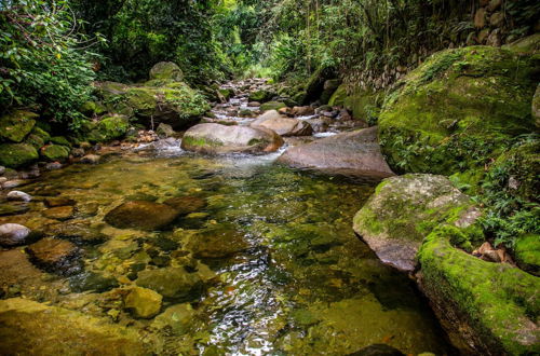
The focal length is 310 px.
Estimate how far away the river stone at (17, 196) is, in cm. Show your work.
Edge pixels: (6, 194), (32, 197)
True size ≈ 36.8 cm
Size in the image = √((32 - 6)² + (197 - 194)²) = 26 px
Depth = focal length × true size / size in the image = 310 × 36.8 / 26 = 438.8 cm
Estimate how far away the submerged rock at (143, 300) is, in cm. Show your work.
Edge pixels: (123, 302), (162, 302)
True size ≈ 30.4 cm
Size in the image = 162 - 123 = 39 px
Depth = focal length × true size / size in the image = 310 × 30.4 / 39 = 241.6 cm
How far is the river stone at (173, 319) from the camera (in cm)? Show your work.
Edge pixels: (152, 320), (194, 320)
True size ≈ 30.4 cm
Size in the image = 194 - 152 = 42 px
Depth = focal length × true size / size in the image = 310 × 30.4 / 42 = 224.4 cm
